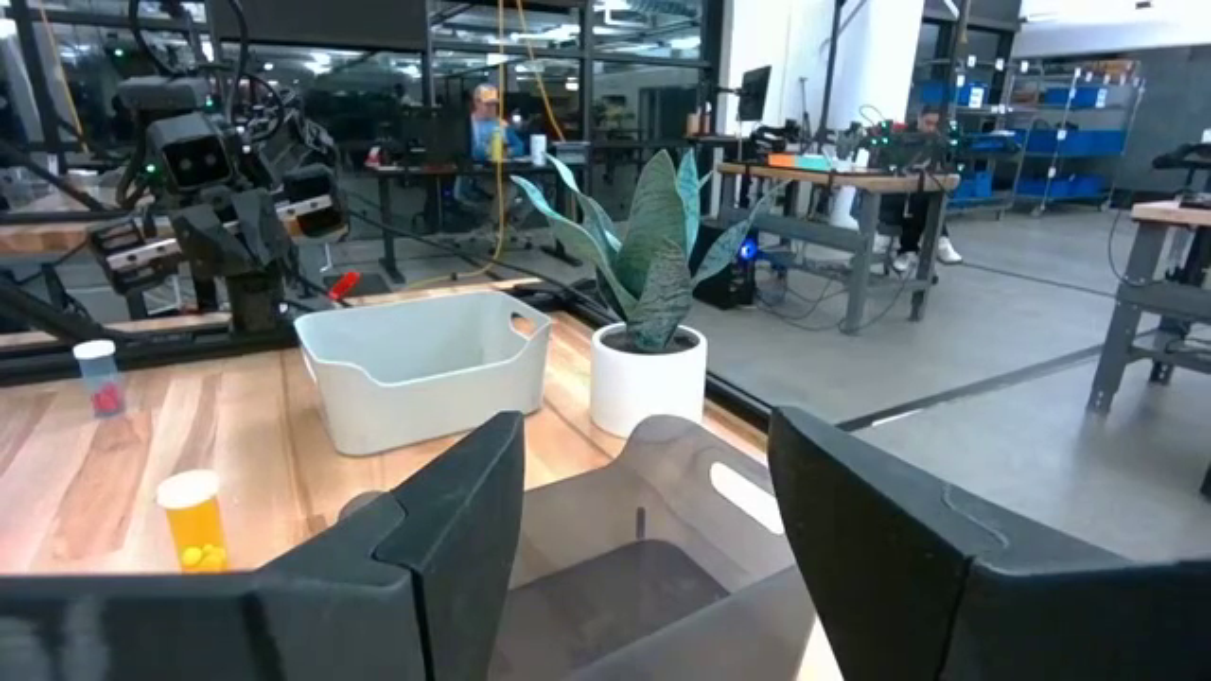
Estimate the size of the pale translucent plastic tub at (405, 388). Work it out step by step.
Real size ≈ 17.9 cm
Edge pixels: (319, 388), (547, 342)
Apparent size = √((547 − 319)² + (388 − 342)²) = 233 px
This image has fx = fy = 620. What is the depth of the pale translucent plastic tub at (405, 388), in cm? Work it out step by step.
Distance = focal length × real size / apparent size = 620 × 17.9 / 233 = 47.6 cm
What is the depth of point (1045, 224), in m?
5.633
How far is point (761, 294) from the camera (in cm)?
403.8
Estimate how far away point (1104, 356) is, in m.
2.502
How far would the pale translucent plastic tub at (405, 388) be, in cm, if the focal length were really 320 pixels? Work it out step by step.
Distance = focal length × real size / apparent size = 320 × 17.9 / 233 = 24.6 cm
